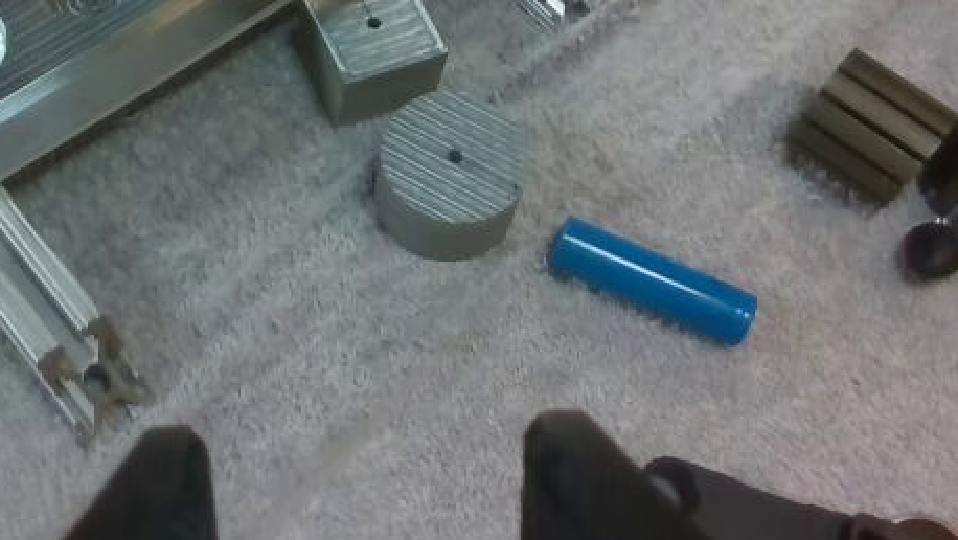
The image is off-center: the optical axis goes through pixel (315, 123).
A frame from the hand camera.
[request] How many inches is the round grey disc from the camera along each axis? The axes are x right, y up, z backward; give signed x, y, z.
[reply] 1.7, -0.6, -15.6
